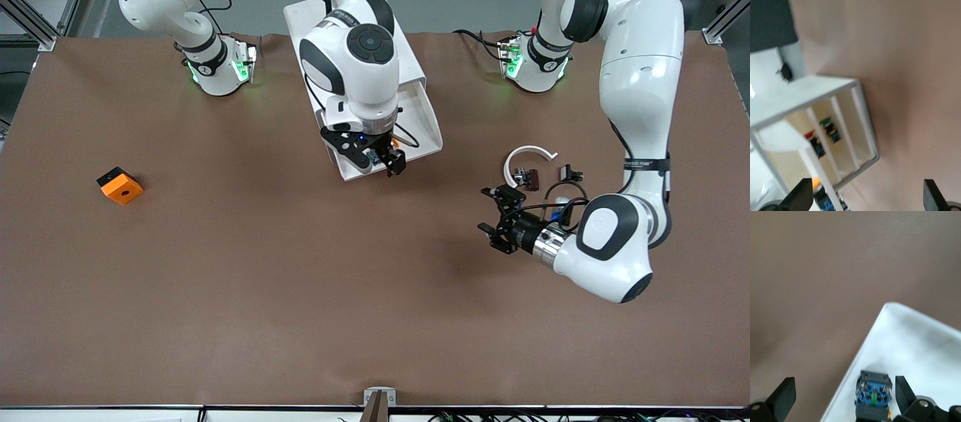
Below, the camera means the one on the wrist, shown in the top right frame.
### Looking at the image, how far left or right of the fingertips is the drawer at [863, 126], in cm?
It's 3.8 centimetres to the left.

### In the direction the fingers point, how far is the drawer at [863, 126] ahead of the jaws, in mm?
405 millimetres or so.

